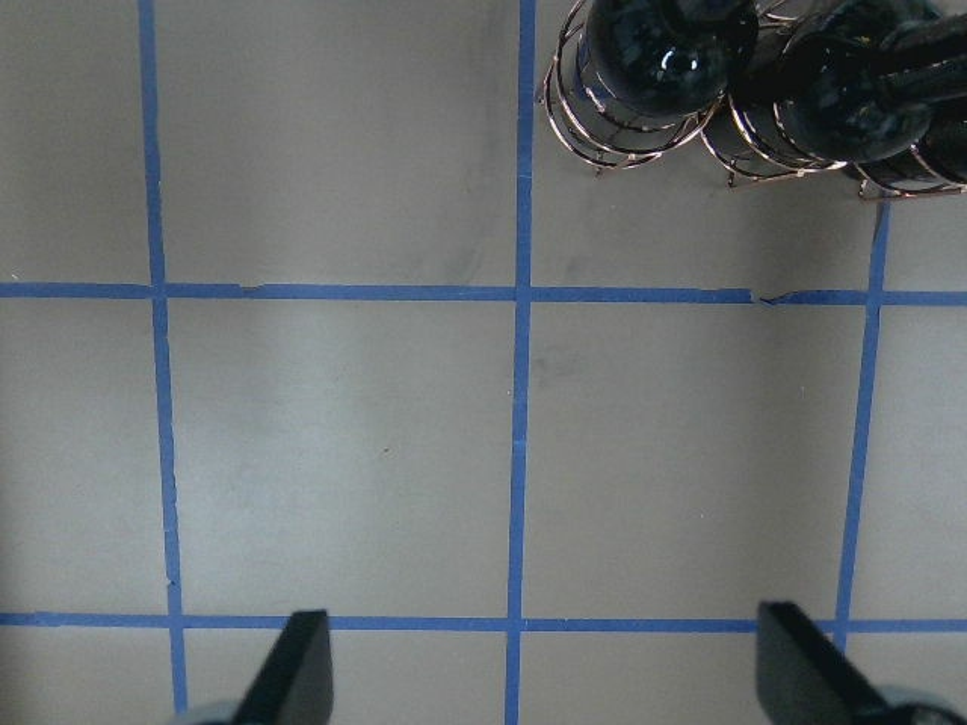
Operator: From the tips of the fingers, how far forward along the approach axis is the near-black wine bottle located at (656,59) in cm? A rough figure will do. Don't use digits.
Robot: fourteen centimetres
Operator: Q: lateral offset of the near-black wine bottle located at (656,59) from the end effector's fingertips. In cm, please. A rough figure will do. Don't use digits.
Robot: right six centimetres
Operator: How much higher or lower than the tool line is the near-black wine bottle located at (656,59), as seen by the wrist camera in cm? A rough figure will do. Don't use digits.
Robot: up seventeen centimetres
